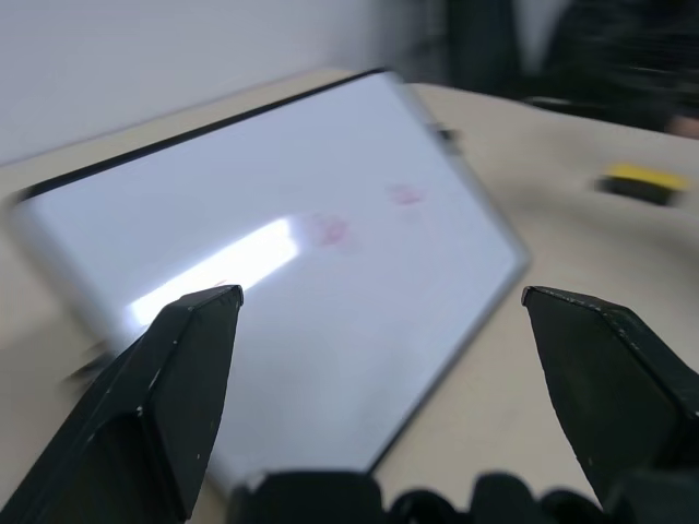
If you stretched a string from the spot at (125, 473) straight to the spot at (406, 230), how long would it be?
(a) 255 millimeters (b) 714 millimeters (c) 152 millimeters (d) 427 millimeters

a

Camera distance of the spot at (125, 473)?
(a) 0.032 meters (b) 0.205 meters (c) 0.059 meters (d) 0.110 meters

c

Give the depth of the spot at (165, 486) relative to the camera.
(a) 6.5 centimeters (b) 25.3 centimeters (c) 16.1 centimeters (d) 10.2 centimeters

a

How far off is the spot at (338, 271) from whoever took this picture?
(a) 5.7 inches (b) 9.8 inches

b

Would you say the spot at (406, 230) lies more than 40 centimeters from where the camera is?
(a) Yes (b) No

b

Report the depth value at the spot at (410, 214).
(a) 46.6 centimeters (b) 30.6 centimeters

b

